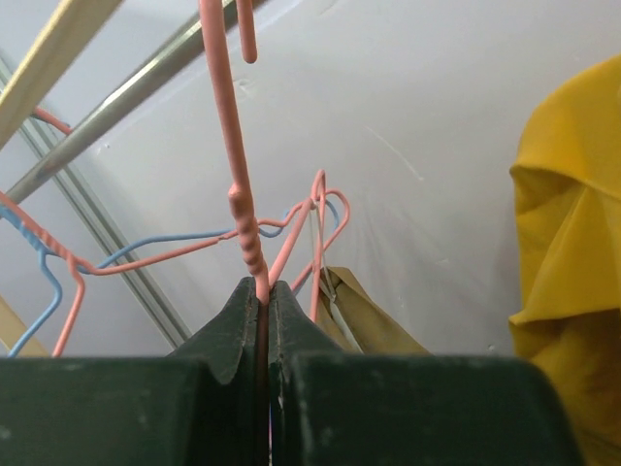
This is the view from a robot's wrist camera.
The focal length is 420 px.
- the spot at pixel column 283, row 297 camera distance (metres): 0.12
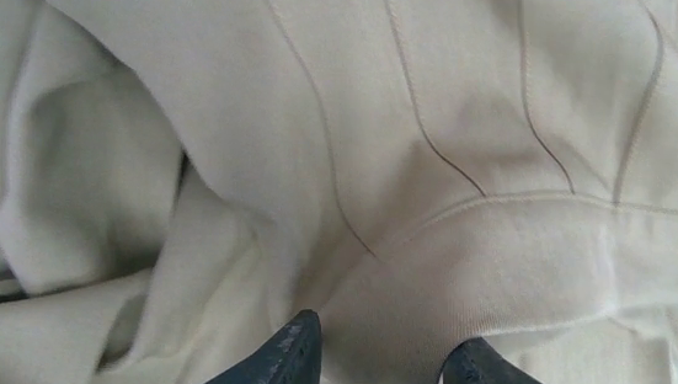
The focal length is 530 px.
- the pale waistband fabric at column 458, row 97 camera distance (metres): 0.17
